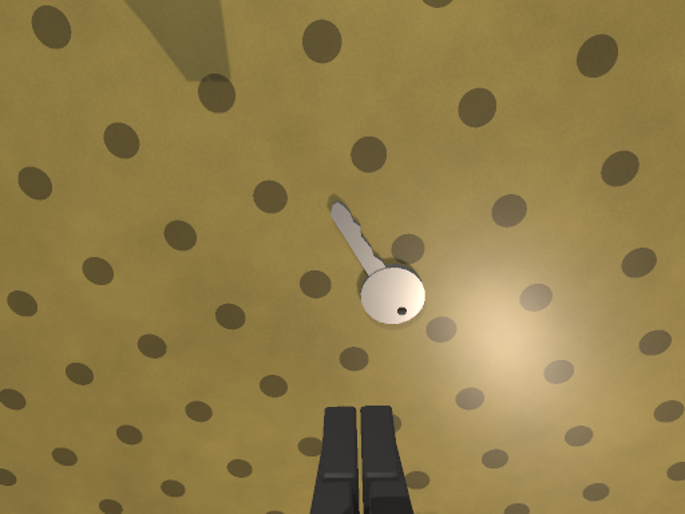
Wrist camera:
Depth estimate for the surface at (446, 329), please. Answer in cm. about 19.5 centimetres
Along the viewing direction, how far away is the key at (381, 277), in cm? about 18.2 centimetres
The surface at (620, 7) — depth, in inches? about 5.7 inches
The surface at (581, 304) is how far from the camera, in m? about 0.187 metres
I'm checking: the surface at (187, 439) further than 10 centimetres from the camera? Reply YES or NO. YES
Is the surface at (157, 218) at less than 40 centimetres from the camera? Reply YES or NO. YES
